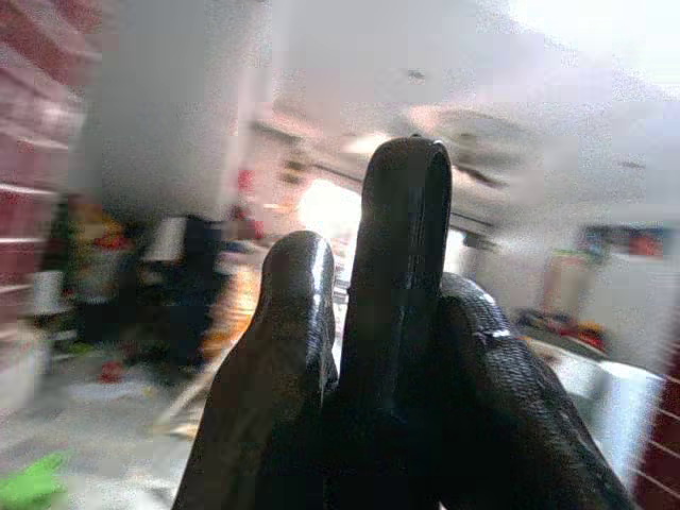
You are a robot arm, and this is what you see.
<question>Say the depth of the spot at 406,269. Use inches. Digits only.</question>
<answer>2.8</answer>
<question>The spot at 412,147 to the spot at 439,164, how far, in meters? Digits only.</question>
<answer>0.006</answer>
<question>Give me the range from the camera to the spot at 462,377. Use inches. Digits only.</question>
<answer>2.7</answer>
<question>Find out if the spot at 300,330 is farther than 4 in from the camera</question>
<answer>no</answer>
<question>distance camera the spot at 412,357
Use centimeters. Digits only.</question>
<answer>7.0</answer>
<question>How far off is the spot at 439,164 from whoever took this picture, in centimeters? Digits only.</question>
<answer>7.6</answer>
